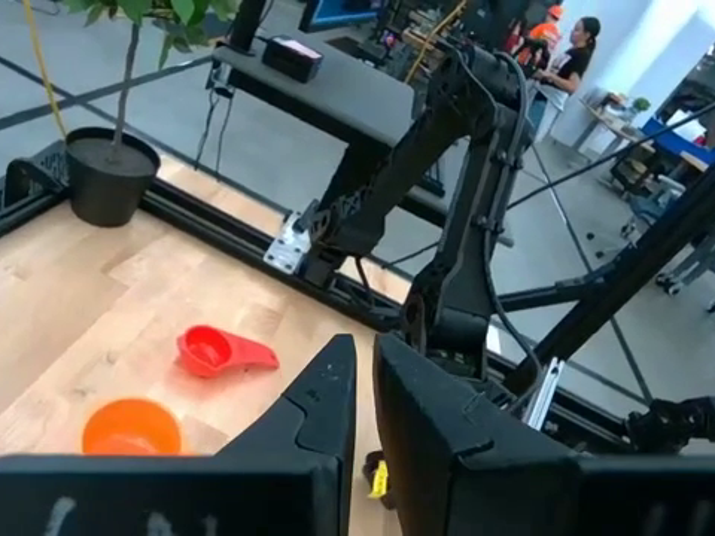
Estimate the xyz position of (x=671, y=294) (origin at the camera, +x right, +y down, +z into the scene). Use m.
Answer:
(2.782, 0.233, 4.500)

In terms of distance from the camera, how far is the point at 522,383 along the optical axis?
0.765m

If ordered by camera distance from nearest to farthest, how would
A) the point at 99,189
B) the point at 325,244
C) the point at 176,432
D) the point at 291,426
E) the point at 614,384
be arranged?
1. the point at 291,426
2. the point at 176,432
3. the point at 99,189
4. the point at 325,244
5. the point at 614,384

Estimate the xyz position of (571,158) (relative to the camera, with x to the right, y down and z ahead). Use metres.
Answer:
(2.364, -1.220, 5.565)

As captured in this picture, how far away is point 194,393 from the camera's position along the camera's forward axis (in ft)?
1.676

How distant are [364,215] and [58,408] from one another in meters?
0.416

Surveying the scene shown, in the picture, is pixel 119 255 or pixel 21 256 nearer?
pixel 21 256

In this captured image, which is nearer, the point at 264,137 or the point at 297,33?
the point at 297,33

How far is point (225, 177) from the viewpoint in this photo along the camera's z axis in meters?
2.635

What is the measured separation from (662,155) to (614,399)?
3.561 metres

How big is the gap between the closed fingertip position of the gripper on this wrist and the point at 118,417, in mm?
382

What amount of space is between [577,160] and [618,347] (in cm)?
300.1

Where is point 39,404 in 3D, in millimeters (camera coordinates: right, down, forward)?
(-296, 127, 422)

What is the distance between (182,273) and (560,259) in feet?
11.993

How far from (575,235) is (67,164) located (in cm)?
435.1

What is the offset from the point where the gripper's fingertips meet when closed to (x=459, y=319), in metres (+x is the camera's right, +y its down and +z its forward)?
(0.090, 0.026, 0.335)

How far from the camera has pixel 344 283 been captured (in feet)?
2.504

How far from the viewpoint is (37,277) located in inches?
20.72

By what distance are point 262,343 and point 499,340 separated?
0.469 metres

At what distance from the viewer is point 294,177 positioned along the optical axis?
9.896 ft

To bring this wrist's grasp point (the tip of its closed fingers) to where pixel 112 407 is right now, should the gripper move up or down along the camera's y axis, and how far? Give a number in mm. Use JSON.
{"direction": "down", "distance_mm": 102}

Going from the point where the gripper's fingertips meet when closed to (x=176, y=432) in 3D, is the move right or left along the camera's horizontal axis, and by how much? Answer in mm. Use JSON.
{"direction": "left", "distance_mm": 164}

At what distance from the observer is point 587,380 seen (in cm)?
268.9

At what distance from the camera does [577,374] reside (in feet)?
8.809

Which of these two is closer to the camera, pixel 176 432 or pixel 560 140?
pixel 176 432

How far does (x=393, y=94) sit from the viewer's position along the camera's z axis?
53.60 inches

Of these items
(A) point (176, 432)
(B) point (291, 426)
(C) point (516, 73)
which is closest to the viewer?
(B) point (291, 426)
